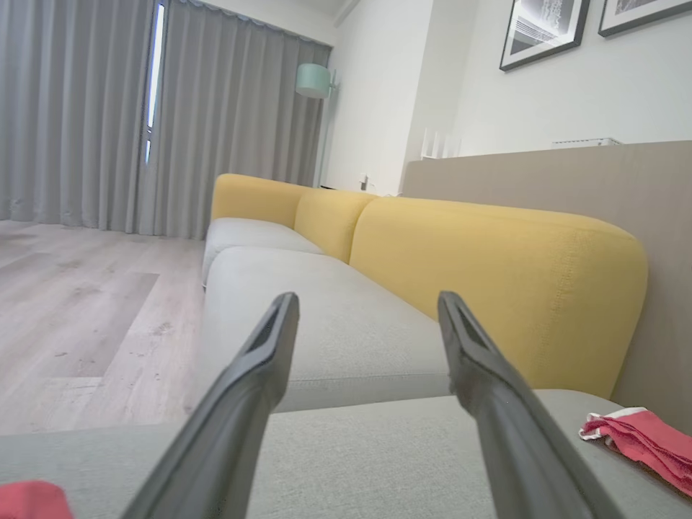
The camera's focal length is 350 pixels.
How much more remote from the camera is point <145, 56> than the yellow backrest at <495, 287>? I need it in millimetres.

Point <145, 56> is 2168 mm farther back.

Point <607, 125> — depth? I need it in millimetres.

It's about 1169 mm away.

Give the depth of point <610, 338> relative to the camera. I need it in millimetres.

That's 722 mm.

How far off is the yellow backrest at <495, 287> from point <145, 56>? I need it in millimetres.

Best guess: 3406 mm.

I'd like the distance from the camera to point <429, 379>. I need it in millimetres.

Depth: 640 mm.

